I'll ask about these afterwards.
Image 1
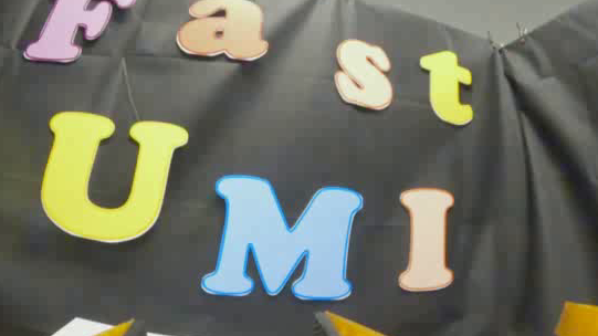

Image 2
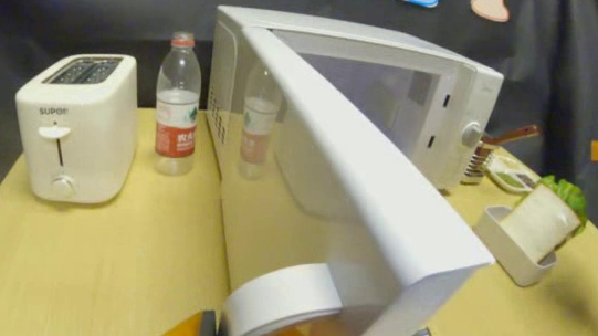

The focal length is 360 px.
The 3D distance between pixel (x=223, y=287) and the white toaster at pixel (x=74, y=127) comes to 27.6 centimeters.
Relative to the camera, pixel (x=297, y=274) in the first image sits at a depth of 81.1 centimeters.
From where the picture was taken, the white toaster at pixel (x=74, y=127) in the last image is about 35.3 centimeters away.
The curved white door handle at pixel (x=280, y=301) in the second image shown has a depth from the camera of 11.3 centimeters.
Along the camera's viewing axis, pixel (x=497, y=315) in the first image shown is 82.6 centimeters out.
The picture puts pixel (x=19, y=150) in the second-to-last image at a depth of 66.5 centimeters.
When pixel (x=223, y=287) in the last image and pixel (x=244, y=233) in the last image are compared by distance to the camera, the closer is pixel (x=244, y=233) in the last image.
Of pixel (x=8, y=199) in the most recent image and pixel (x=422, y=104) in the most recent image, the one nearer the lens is pixel (x=8, y=199) in the most recent image.
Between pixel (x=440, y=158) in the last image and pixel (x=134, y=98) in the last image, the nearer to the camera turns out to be pixel (x=134, y=98) in the last image.
